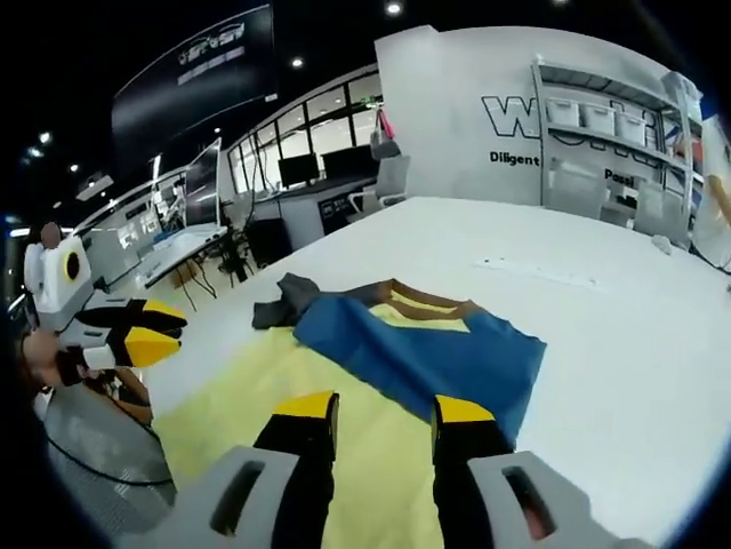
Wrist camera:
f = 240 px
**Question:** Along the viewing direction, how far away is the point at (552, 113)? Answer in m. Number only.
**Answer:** 1.135

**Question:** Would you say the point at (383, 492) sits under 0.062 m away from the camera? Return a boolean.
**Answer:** false

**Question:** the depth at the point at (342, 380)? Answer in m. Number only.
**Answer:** 0.246

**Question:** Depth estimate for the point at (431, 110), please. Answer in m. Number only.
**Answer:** 2.041

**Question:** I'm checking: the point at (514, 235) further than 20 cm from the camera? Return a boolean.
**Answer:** true

